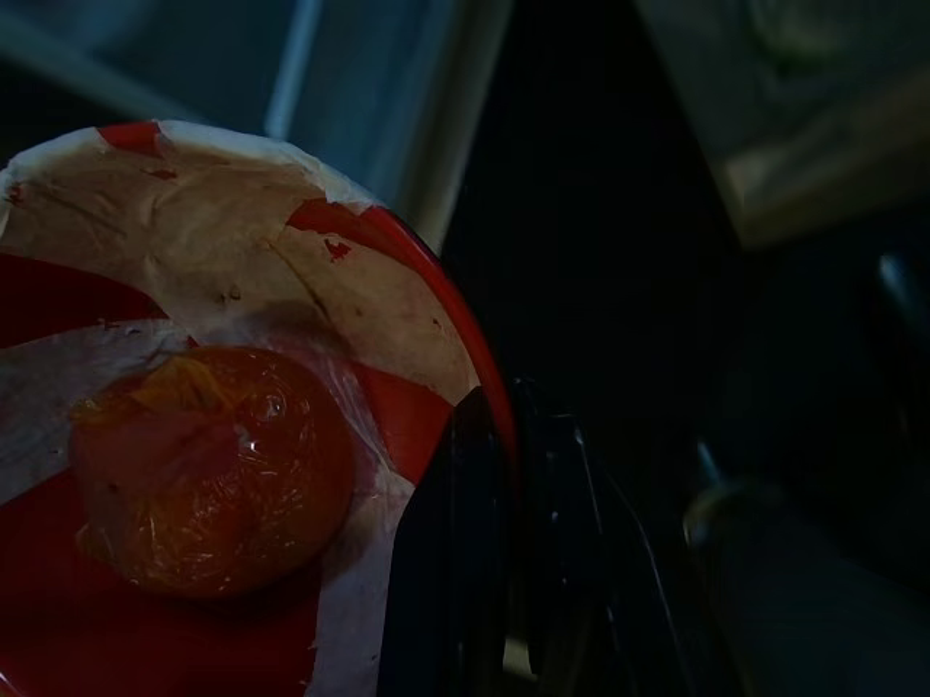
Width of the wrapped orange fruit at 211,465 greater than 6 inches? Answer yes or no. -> no
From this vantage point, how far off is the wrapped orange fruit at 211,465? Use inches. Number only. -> 4.7
